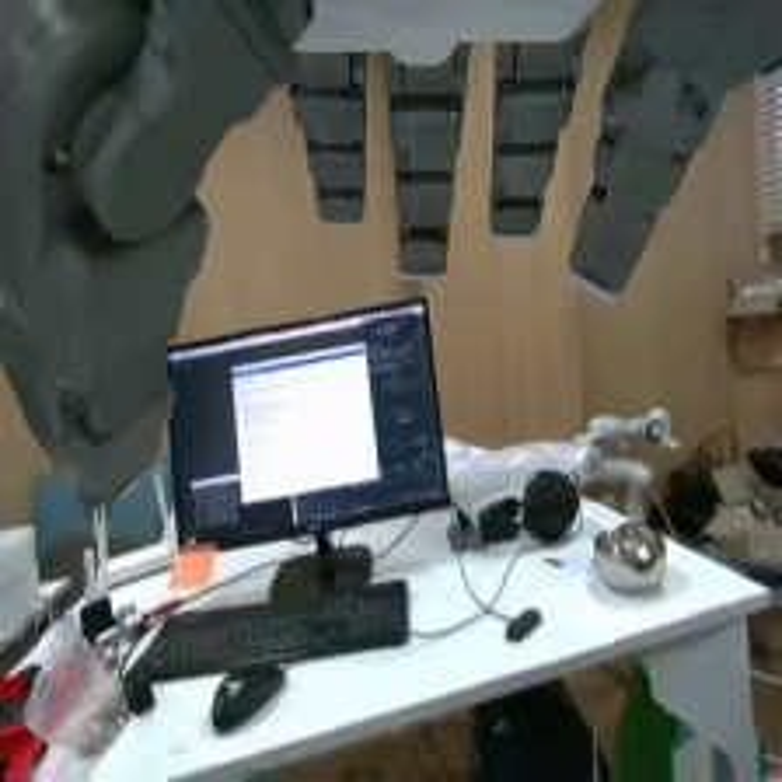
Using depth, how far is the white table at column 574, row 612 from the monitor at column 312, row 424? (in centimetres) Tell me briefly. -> approx 54.0 centimeters
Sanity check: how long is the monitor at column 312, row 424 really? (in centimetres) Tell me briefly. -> Estimated 53.7 centimeters.
